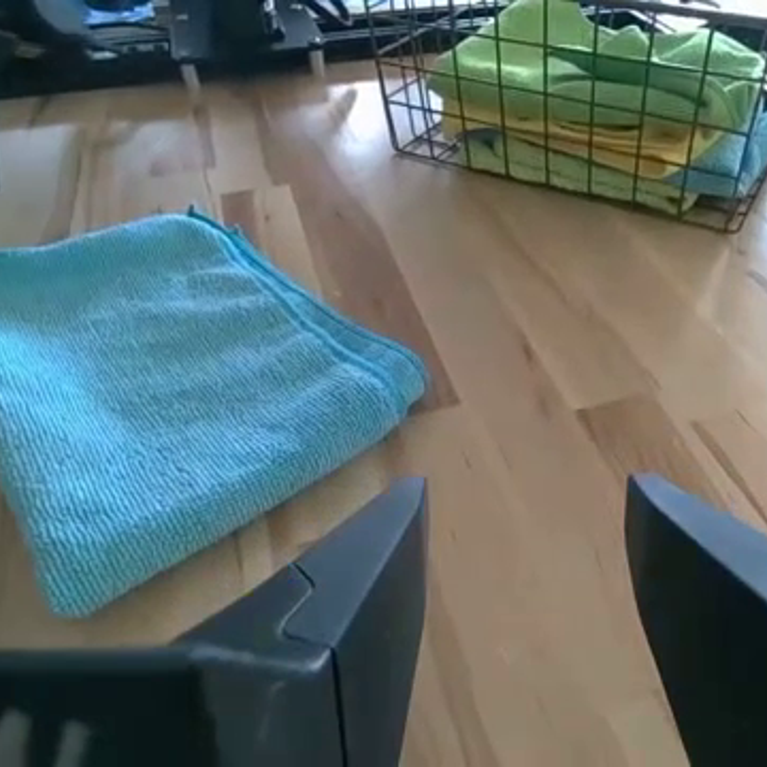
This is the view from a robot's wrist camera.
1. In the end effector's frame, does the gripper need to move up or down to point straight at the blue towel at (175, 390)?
Down
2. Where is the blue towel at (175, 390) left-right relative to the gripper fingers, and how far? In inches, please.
Left by 5.3 in
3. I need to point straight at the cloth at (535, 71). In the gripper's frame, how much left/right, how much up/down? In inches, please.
Right by 1.1 in, up by 3.5 in
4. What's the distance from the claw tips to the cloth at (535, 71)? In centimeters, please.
38.5 cm
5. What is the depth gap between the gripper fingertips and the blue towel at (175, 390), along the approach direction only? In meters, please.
0.174 m
